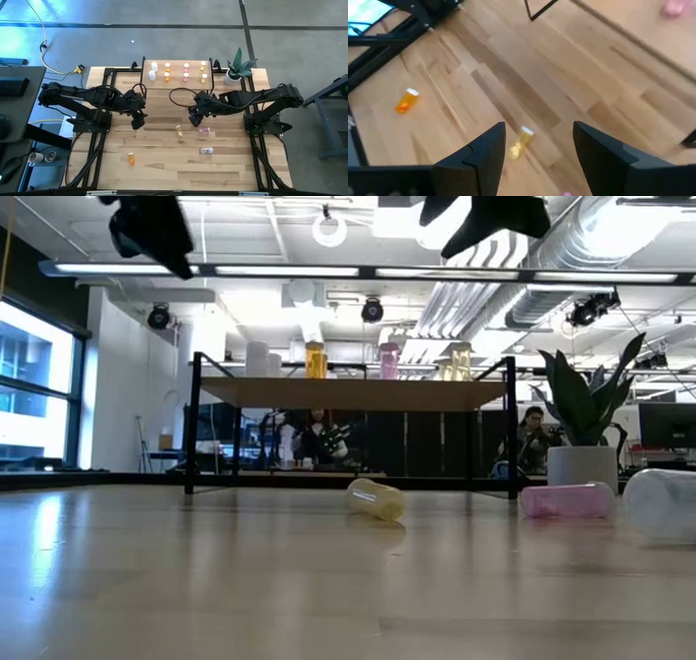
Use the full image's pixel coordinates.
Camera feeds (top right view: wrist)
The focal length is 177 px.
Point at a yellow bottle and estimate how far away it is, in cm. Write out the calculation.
Position in the image: (519, 142)
Edge pixels: (512, 159), (529, 128)
Size in the image = √((529 − 512)² + (159 − 128)²) = 35 px
True size ≈ 6.6 cm
Distance from the camera = focal length × true size / size in the image = 177 × 6.6 / 35 = 33.4 cm
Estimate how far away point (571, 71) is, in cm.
37.3
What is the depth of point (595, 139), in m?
0.079
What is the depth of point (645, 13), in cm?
21.9
